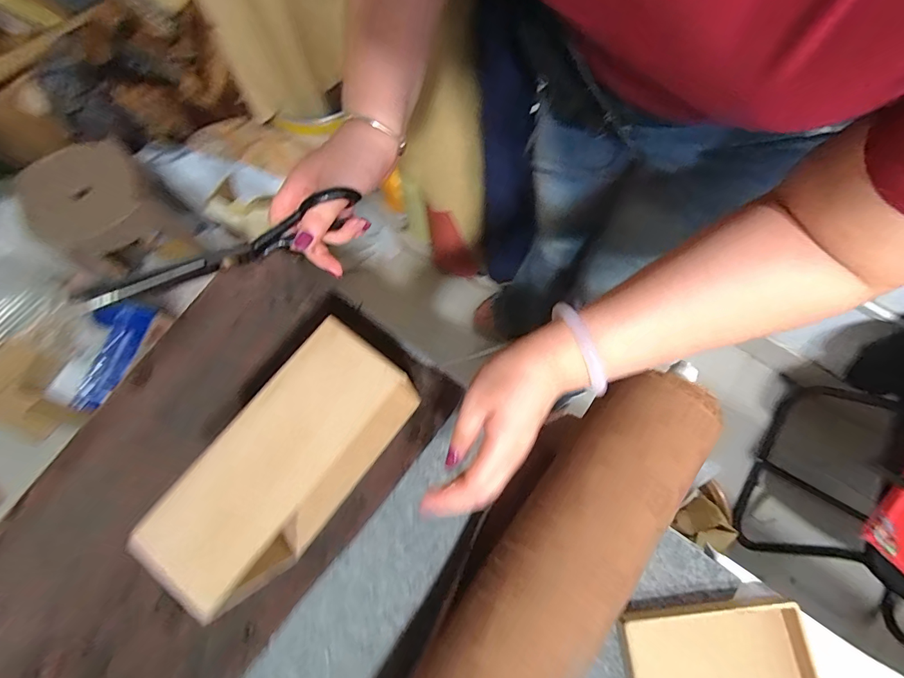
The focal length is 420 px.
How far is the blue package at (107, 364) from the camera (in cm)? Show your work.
Opposite edges: (138, 302), (74, 410)
Real size: about 33.1 cm
Apparent size = sqrt((138 - 74)^2 + (410 - 302)^2) = 126 px
Depth = focal length * real size / apparent size = 420 * 33.1 / 126 = 110.3 cm
